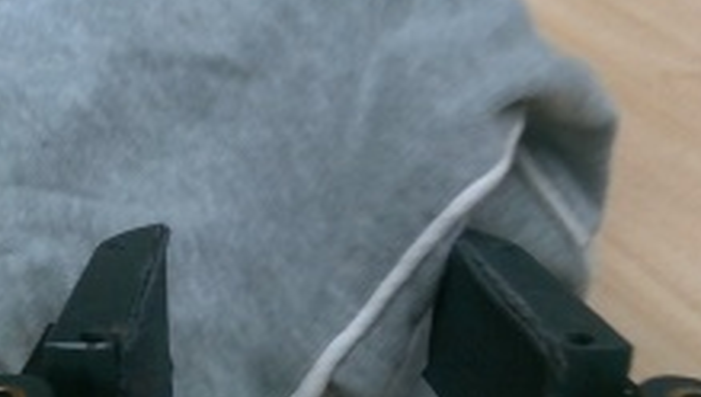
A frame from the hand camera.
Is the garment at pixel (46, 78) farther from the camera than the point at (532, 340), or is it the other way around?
The more distant is the garment at pixel (46, 78).

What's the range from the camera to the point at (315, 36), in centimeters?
The depth is 14.5 centimeters.

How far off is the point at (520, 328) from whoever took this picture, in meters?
Somewhere near 0.081 meters.

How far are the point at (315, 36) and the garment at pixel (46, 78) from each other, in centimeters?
About 6.1 centimeters.

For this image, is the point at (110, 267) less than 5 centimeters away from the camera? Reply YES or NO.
NO

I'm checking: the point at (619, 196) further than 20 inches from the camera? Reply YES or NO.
NO

